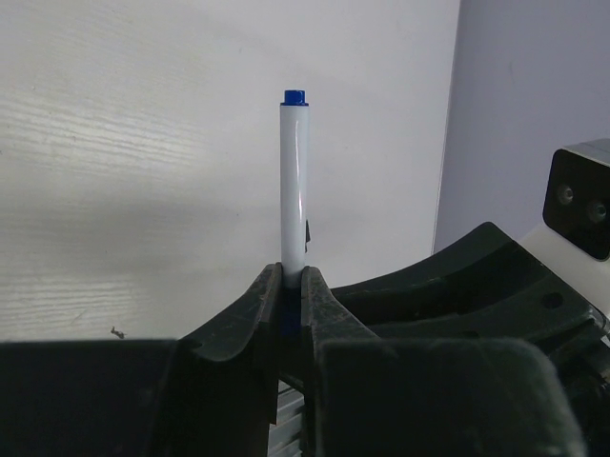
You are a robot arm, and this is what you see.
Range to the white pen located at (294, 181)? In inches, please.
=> Approximately 5.2 inches
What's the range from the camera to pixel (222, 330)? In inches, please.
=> Approximately 3.3 inches
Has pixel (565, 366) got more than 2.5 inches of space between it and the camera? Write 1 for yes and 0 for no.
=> 1
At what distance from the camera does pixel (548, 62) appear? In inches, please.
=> Approximately 23.4 inches
